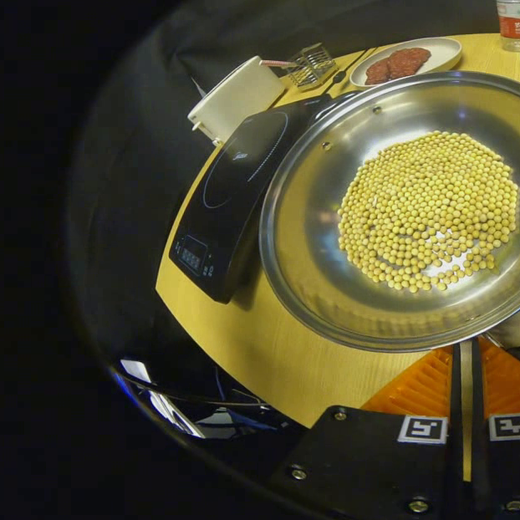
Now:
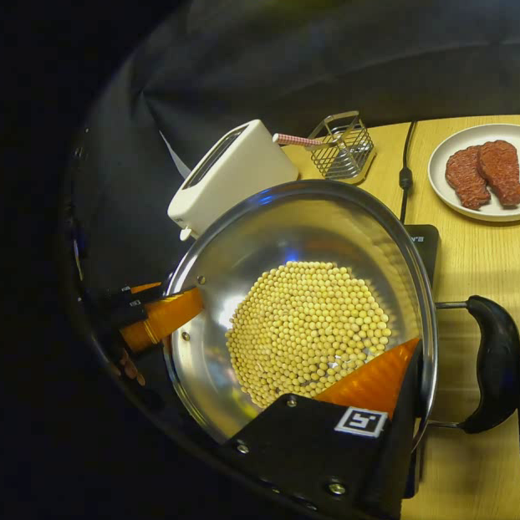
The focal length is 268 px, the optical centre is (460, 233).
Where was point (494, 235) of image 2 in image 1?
hidden
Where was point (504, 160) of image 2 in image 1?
[410, 58]
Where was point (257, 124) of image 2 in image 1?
[254, 59]
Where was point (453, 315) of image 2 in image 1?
[326, 155]
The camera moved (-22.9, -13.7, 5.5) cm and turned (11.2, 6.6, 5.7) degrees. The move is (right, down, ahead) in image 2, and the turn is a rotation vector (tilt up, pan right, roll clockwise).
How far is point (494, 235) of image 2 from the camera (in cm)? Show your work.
Match in image 1: hidden, so can't triangulate
Estimated depth ≈ 33.0 cm
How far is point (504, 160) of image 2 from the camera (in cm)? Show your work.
Match in image 1: (410, 58)
Lens distortion: too large to triangulate
Estimated depth ≈ 37.2 cm
